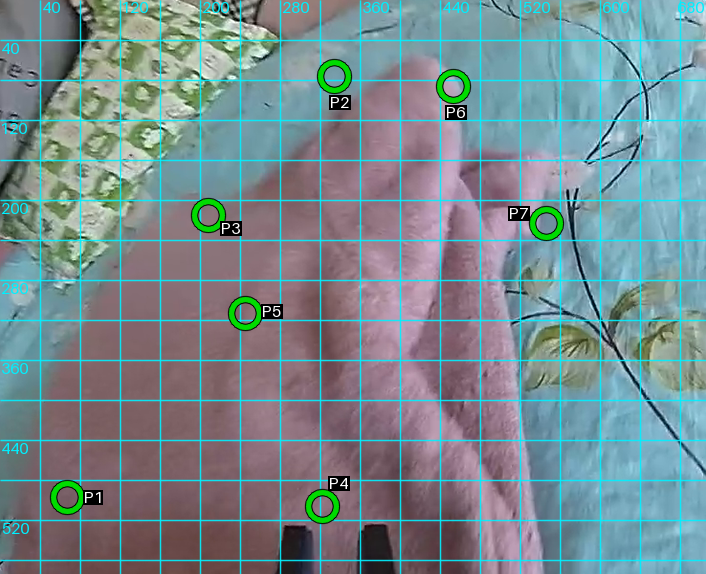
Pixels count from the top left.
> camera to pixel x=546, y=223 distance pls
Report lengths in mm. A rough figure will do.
Approximately 258 mm.
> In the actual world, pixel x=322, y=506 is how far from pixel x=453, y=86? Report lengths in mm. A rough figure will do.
It comes to 200 mm.
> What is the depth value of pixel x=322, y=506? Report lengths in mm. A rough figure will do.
It's about 154 mm away.
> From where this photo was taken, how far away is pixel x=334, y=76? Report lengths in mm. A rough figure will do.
Roughly 486 mm.
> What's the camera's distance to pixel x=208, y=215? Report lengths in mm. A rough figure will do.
I'd say 363 mm.
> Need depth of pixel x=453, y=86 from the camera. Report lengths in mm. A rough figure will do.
Roughly 266 mm.
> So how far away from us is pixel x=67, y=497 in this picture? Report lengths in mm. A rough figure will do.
I'd say 210 mm.
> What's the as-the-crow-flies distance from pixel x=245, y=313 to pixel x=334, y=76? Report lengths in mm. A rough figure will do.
About 340 mm, straight-line.
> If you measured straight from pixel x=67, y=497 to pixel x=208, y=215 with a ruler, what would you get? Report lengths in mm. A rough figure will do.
About 202 mm, straight-line.
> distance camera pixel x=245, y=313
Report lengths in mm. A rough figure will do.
205 mm from the camera.
